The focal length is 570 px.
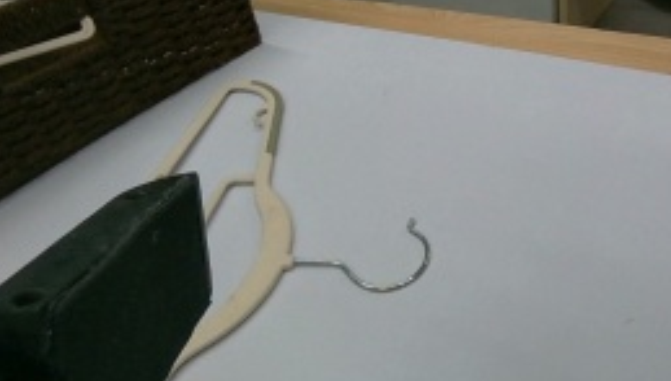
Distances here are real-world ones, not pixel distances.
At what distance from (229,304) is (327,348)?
0.215 feet

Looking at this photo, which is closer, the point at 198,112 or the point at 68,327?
the point at 68,327

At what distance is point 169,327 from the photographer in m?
0.086

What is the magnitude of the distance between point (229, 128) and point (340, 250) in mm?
180

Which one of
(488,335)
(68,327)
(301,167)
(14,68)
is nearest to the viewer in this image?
(68,327)

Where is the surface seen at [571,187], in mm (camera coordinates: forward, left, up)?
(321, -141, 1)

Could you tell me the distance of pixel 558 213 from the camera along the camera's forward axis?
308 millimetres

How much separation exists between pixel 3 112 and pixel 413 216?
307mm

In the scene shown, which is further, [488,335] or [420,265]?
[420,265]

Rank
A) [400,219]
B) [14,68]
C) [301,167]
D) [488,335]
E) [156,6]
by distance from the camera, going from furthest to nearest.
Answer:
[156,6] > [14,68] > [301,167] > [400,219] > [488,335]

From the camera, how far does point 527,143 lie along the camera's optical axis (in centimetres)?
36.1

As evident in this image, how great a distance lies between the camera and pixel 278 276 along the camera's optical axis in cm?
32.5

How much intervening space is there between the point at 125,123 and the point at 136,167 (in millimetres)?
75

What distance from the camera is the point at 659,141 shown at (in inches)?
13.03

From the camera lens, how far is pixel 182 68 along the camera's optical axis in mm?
526

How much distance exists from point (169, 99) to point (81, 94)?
7.6cm

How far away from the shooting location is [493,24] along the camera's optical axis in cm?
54.4

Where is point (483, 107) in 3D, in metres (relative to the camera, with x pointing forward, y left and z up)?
(0.406, -0.110, 0.062)

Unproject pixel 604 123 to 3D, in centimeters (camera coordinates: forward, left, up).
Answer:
(35.7, -18.2, 4.5)

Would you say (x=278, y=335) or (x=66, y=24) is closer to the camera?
(x=278, y=335)

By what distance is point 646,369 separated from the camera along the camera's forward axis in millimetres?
229

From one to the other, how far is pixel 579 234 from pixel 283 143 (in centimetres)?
22.6

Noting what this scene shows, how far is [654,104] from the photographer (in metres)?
0.358
